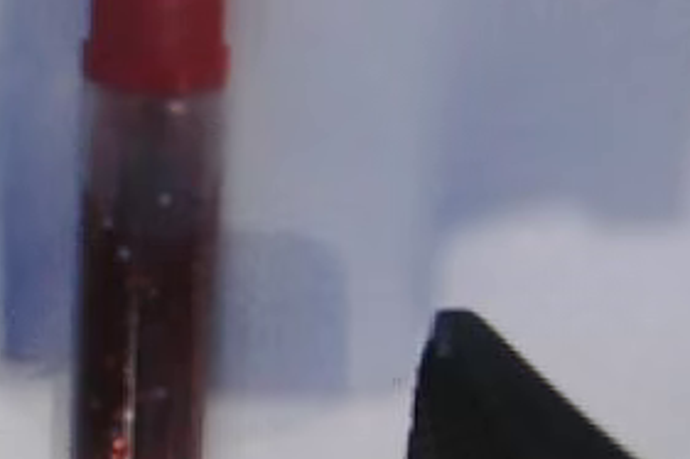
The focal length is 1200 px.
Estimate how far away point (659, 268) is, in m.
0.13
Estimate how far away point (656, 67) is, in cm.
12.1
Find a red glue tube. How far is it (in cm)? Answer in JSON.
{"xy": [155, 62], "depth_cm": 10.9}
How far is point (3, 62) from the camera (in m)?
0.12
